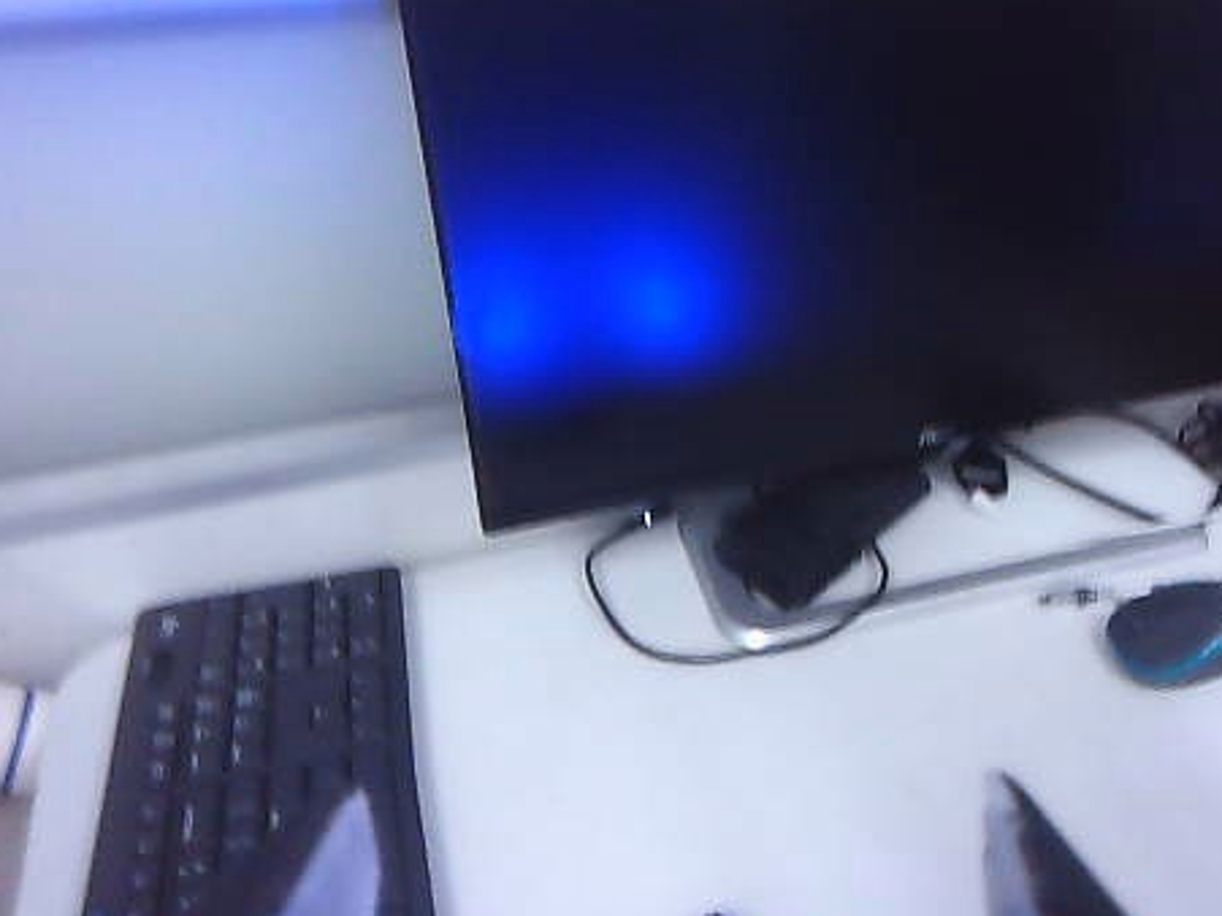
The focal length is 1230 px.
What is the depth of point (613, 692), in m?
0.682
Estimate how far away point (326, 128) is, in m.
0.651
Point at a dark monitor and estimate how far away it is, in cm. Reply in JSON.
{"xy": [808, 182], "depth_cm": 63.2}
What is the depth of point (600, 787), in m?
0.627
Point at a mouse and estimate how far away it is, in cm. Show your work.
Pixel: (1182, 635)
Edges: (1181, 583), (1204, 678)
Apparent size = sqrt((1204 - 1181)**2 + (678 - 583)**2) = 98 px
Actual size ~ 5.4 cm
Depth = focal length * actual size / apparent size = 1230 * 5.4 / 98 = 67.8 cm
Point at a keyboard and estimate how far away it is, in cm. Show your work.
Pixel: (266, 697)
Edges: (112, 765), (413, 765)
Apparent size = 413 - 112 = 301 px
Actual size ~ 14.6 cm
Depth = focal length * actual size / apparent size = 1230 * 14.6 / 301 = 59.7 cm
